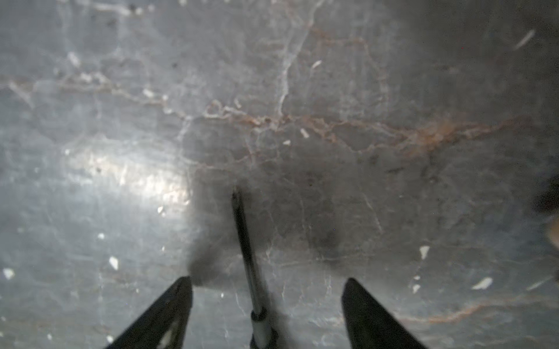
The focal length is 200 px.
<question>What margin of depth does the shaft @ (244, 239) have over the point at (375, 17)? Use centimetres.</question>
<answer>2.8 centimetres.</answer>
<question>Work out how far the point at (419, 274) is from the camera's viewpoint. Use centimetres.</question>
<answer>10.4 centimetres.</answer>
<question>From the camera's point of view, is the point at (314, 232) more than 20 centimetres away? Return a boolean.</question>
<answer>False</answer>
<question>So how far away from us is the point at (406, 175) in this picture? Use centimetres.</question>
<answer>8.2 centimetres.</answer>
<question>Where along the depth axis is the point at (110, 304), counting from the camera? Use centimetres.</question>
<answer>10.2 centimetres.</answer>
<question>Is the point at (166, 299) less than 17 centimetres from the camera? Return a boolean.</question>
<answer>True</answer>
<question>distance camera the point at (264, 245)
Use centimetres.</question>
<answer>9.3 centimetres.</answer>
